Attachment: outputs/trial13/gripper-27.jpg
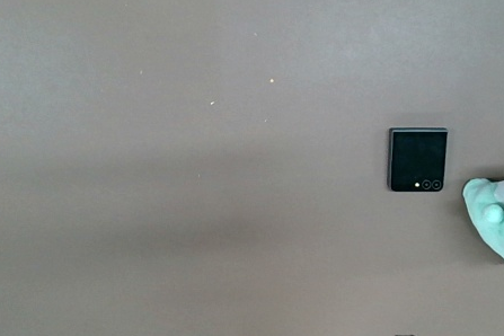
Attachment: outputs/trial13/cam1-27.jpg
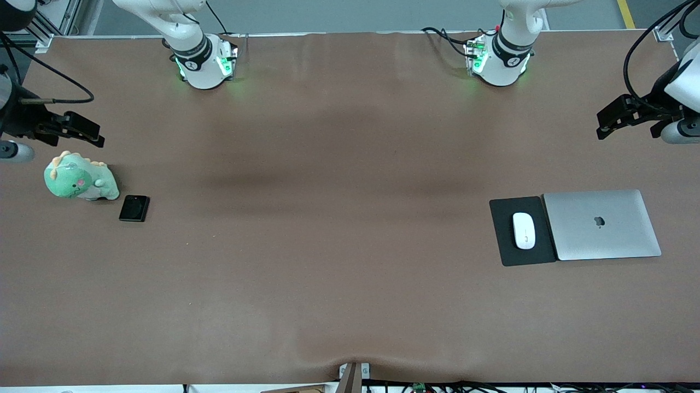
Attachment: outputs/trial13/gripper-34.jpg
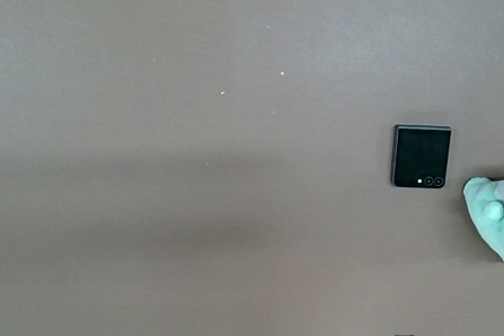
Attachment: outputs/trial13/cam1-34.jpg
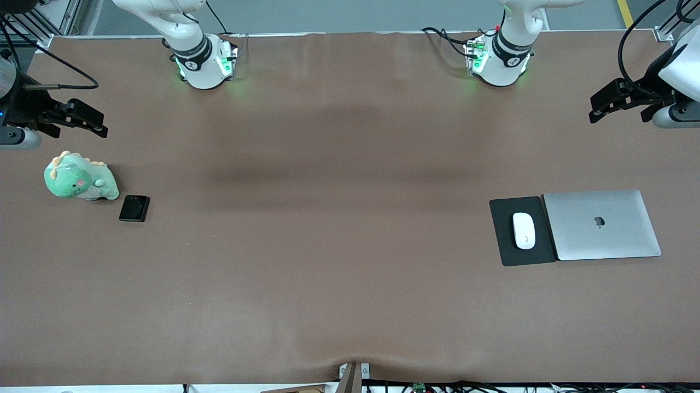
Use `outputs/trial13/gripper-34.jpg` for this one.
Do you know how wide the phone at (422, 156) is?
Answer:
about 8 centimetres
